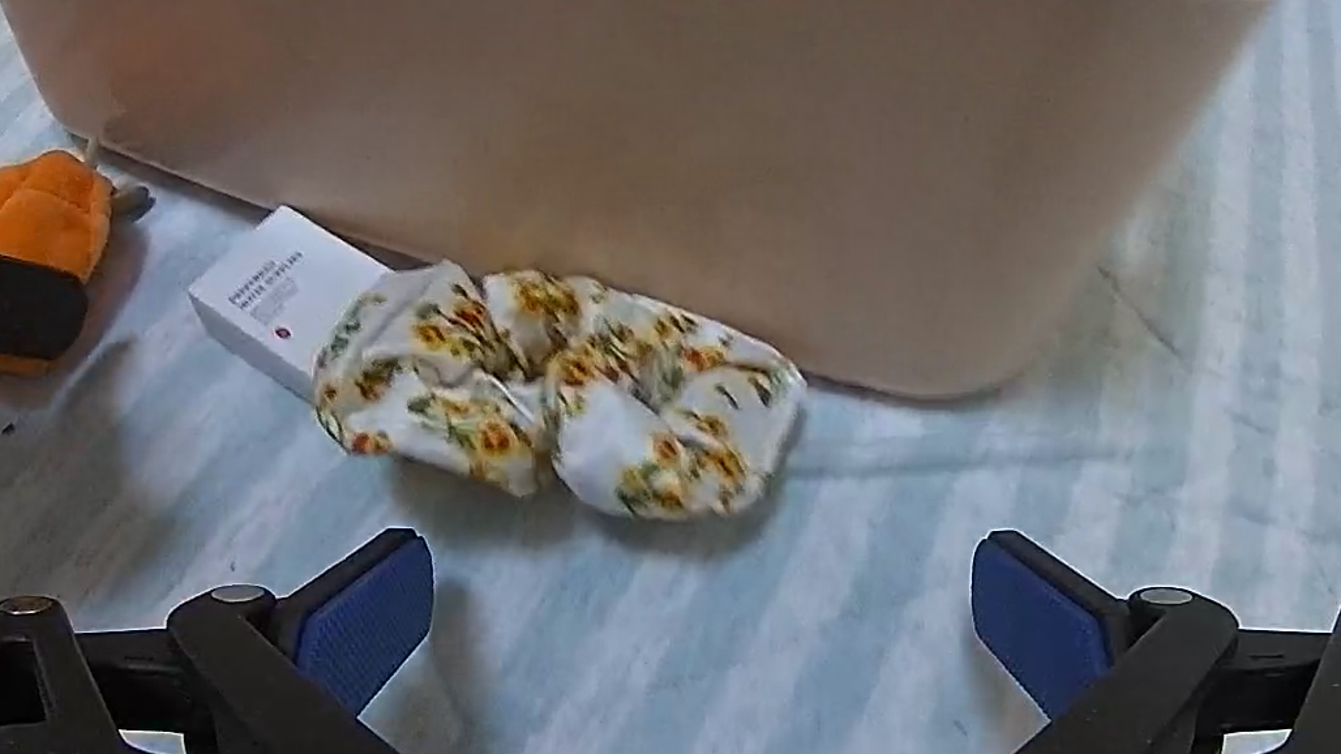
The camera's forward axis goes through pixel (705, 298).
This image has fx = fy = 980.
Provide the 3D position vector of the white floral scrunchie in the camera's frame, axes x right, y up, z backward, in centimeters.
[-1.1, -1.6, -17.2]

